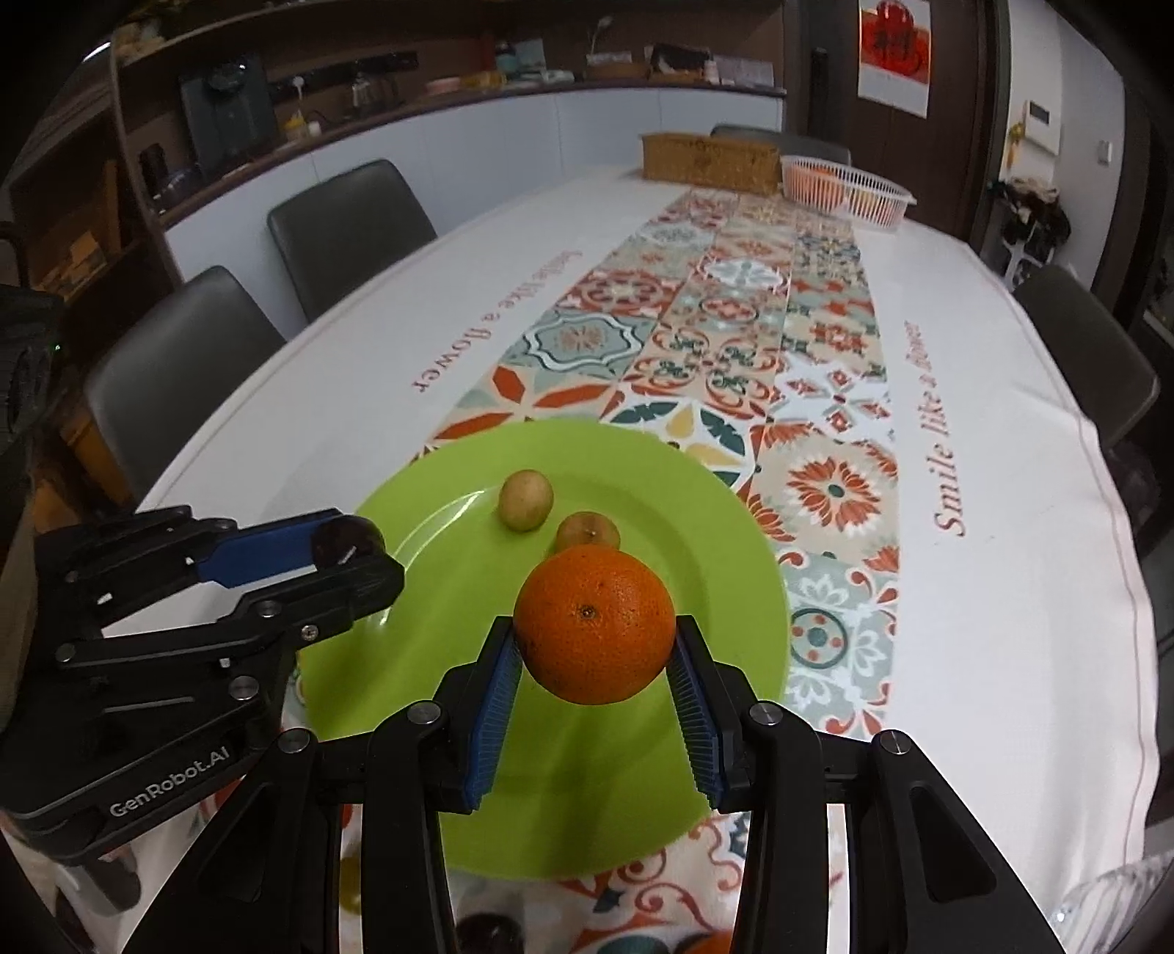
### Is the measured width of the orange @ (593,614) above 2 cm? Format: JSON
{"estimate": true}

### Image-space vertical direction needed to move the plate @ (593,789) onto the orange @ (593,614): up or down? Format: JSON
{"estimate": "up"}

